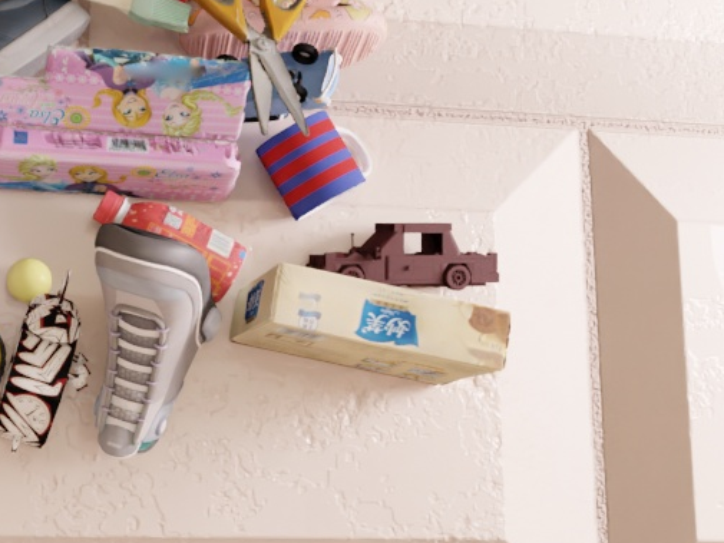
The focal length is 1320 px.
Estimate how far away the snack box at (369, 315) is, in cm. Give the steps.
Edges: (238, 299), (506, 353)
True size ≈ 23.9 cm
Apparent size = √((506 - 238)² + (353 - 299)²) = 273 px
Depth = focal length × true size / apparent size = 1320 × 23.9 / 273 = 115.6 cm
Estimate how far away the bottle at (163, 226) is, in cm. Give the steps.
Edges: (107, 191), (236, 278)
True size ≈ 14.0 cm
Apparent size = √((236 - 107)² + (278 - 191)²) = 156 px
Depth = focal length × true size / apparent size = 1320 × 14.0 / 156 = 118.5 cm
